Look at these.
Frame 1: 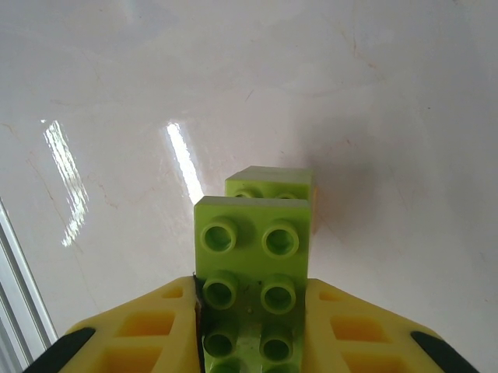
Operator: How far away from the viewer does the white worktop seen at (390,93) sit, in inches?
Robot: 6.5 inches
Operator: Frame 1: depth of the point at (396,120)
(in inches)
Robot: 6.5 inches
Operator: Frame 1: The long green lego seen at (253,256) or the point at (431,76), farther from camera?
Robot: The point at (431,76)
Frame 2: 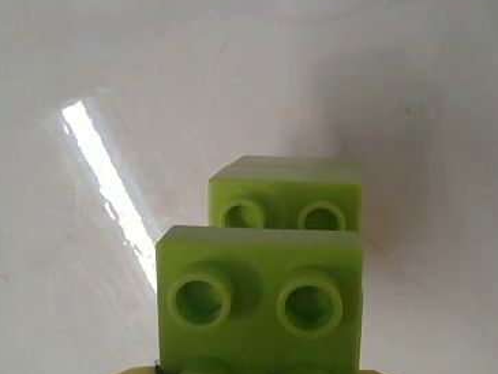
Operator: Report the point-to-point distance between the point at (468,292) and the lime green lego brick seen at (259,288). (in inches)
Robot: 5.0 inches
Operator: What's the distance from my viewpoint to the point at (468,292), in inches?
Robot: 7.2 inches
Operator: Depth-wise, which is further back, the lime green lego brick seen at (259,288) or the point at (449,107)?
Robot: The point at (449,107)
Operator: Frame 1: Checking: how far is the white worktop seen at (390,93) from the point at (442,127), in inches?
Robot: 1.3 inches
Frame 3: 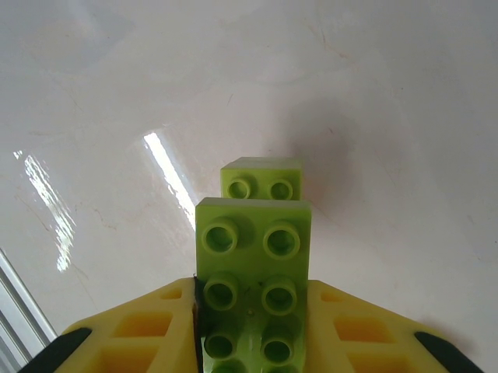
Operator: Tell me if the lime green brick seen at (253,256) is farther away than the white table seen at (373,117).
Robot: No
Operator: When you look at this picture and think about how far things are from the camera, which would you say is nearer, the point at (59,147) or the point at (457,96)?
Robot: The point at (457,96)
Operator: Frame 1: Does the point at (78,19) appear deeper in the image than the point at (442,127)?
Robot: Yes
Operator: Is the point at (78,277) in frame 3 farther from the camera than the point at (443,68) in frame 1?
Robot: Yes
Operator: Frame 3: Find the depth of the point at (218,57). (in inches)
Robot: 7.3 inches
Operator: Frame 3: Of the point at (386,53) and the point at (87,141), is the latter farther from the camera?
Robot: Yes
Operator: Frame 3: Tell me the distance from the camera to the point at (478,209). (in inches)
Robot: 6.9 inches
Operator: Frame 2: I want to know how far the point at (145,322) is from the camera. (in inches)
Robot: 8.2 inches
